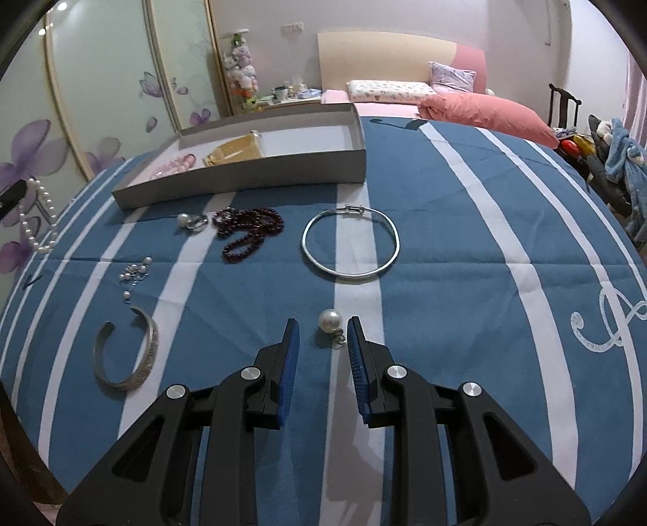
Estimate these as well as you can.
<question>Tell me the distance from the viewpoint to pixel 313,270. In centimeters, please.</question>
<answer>~16.4 centimeters.</answer>
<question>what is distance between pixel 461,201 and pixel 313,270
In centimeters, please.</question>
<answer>~15.4 centimeters.</answer>
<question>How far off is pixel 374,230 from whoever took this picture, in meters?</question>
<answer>~0.184 meters.</answer>
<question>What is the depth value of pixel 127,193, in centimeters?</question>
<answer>~23.6 centimeters.</answer>
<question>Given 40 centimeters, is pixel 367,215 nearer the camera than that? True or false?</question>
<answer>True.</answer>
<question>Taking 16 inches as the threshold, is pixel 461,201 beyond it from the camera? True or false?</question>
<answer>False.</answer>
